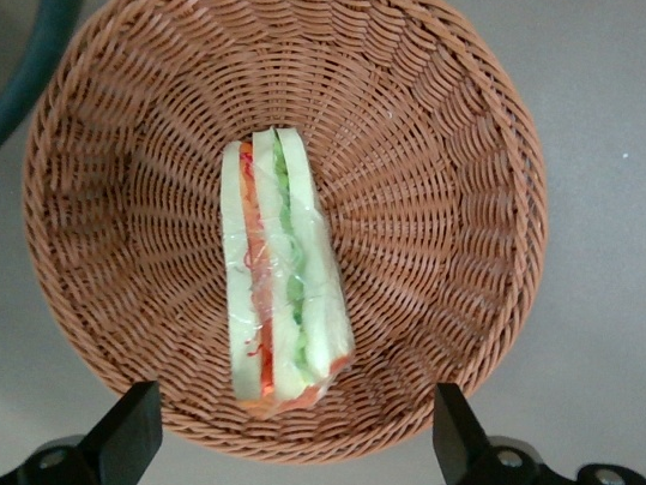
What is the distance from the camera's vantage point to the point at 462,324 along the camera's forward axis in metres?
0.275

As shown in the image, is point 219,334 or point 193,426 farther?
point 219,334

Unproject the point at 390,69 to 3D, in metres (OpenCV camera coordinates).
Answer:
(0.039, -0.101, 0.268)

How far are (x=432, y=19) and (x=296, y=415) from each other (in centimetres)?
24.4

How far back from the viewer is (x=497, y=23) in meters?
0.268

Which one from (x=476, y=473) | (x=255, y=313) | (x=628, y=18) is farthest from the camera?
(x=628, y=18)

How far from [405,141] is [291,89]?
7.4 centimetres

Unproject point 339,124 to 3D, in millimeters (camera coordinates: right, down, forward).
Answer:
(10, -70, 275)

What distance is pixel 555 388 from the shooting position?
322mm

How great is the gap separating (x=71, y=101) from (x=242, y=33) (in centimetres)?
10.1

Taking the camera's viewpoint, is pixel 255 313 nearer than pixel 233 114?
Yes

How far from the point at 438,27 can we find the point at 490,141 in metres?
0.063

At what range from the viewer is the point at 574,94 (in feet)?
0.896

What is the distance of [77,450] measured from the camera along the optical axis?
0.111m

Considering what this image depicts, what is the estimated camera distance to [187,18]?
0.814 ft

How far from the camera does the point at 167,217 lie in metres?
0.302

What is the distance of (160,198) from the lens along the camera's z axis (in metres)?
0.300

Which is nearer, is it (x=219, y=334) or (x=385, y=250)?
(x=385, y=250)

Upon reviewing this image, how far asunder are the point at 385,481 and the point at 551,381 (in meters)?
0.146

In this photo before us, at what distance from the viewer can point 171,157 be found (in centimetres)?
29.2

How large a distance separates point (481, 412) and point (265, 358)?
0.204 meters

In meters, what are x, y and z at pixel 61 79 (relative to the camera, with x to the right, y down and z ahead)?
(-0.139, -0.086, 0.249)

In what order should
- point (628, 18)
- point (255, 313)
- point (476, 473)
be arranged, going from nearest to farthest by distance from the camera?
point (476, 473)
point (255, 313)
point (628, 18)
